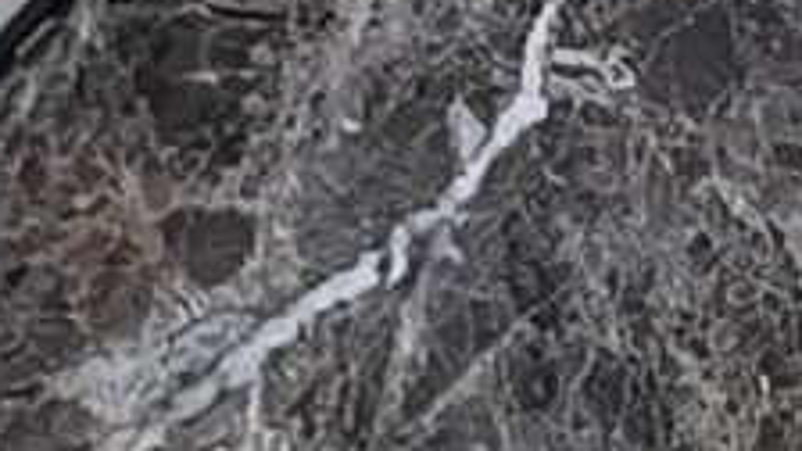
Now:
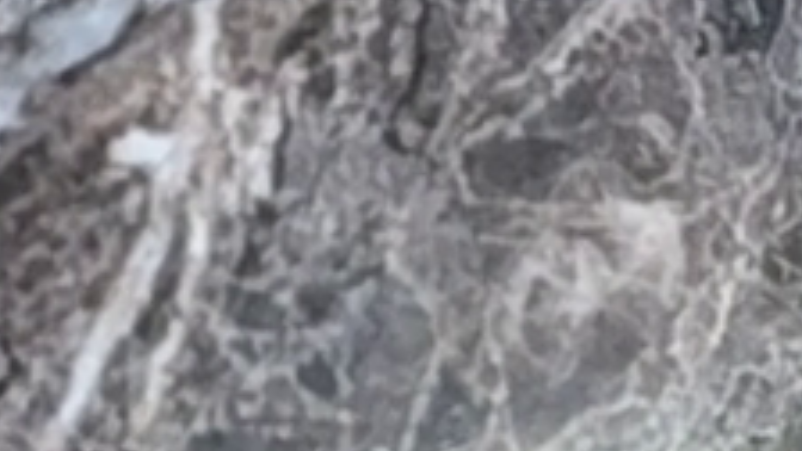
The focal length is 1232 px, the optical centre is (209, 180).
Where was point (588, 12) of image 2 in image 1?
[447, 392]
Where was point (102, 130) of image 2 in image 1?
[204, 448]
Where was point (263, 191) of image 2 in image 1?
out of view
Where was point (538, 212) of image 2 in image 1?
out of view
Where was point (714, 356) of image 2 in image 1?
out of view
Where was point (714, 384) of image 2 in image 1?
out of view
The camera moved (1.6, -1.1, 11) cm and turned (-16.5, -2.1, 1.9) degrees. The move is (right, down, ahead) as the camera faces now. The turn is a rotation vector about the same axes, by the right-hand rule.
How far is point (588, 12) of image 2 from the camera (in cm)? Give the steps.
In image 1: (447, 392)
Lens distortion: too large to triangulate
Depth ≈ 11.1 cm
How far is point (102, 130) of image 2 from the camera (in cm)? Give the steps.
In image 1: (204, 448)
Lens distortion: small
With the camera's turn undone = (204, 448) rotated by (16.5, 2.1, -1.9) degrees = (252, 88)
Parallax in x = 252 − 102 = 150 px
Pixels from centre = 252 − 209 = 43 px
Depth = (focal length × move right − pixels from centre × move ahead) / parallax = (1232 × 1.6 − 43 × 11) / 150 = (1971.2 − 473) / 150 = 1498.2 / 150 = 10.0 cm
